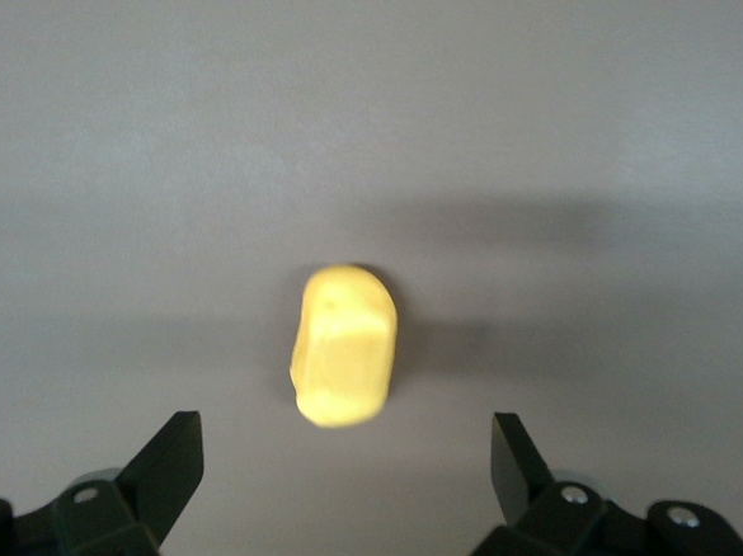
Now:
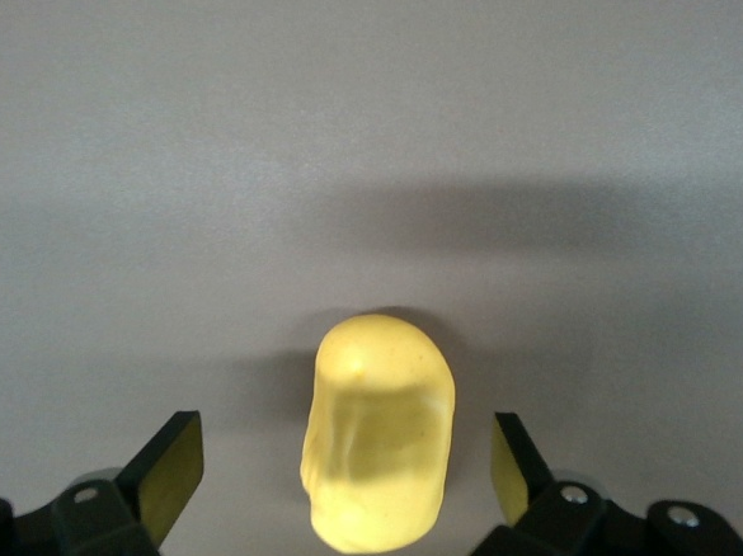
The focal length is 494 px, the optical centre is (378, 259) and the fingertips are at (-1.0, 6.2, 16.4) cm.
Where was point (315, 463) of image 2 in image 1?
[301, 364]
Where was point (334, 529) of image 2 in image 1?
[313, 408]
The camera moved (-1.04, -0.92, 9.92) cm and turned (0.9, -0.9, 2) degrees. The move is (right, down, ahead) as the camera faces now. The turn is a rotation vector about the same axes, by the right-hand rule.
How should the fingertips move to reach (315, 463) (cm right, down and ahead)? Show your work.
Match in image 1: (301, 364)
Lens distortion: small
With the camera's turn undone = (301, 364) rotated by (-0.9, 0.9, -2) degrees = (313, 374)
Parallax in y = 374 - 463 = -89 px
Pixels from centre = 374 - 259 = 115 px
Depth = (focal length * move down - pixels from centre * move ahead) / parallax = (494 * (-0.92) - 115 * 9.92) / (-89) = (-454.48 - 1140.8) / (-89) = -1595.28 / (-89) = 17.9 cm
Right of the camera = (x - centre x) * depth / focal length = (315 - 378) * 17.9 / 494 = -2.3 cm
Down from the camera = (y - centre y) * depth / focal length = (463 - 259) * 17.9 / 494 = 7.4 cm
Offset = (right, down, depth) - fingertips = (-2.3, 7.4, 17.9) - (-1.0, 6.2, 16.4) = (-1.3, 1.2, 1.5) cm
Between the fingers? maybe
